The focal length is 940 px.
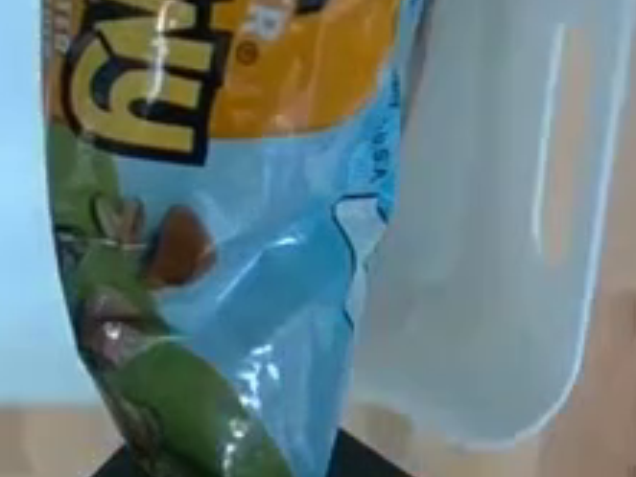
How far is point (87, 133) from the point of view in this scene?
76 mm

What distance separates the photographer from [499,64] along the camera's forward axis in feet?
0.809

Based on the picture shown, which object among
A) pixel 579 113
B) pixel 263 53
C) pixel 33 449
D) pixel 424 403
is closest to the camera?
pixel 263 53

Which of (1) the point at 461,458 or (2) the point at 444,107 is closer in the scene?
(2) the point at 444,107

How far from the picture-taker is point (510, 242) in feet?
0.788

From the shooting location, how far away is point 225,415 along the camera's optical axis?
8.0 cm

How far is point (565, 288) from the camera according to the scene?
22.4 cm

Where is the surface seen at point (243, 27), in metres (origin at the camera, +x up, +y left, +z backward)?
(0.017, 0.006, -0.075)

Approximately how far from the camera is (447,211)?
0.853 feet

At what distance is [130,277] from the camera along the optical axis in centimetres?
7.9

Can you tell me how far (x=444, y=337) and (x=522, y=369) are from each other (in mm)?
24

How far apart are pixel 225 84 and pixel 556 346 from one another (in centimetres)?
16.6

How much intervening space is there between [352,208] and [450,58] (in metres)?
0.186

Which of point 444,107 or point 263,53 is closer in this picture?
point 263,53

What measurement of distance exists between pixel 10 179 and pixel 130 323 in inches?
8.06

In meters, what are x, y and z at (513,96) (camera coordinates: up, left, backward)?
(0.034, -0.046, -0.238)

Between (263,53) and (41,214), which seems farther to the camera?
(41,214)

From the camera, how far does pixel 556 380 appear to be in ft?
0.737

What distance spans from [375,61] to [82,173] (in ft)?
0.088

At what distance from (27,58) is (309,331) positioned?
0.663 ft

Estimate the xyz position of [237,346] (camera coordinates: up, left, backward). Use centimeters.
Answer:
(-0.9, 0.7, -8.0)

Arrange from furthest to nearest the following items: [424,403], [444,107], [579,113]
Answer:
[444,107] → [424,403] → [579,113]

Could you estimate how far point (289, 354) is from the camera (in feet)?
0.269
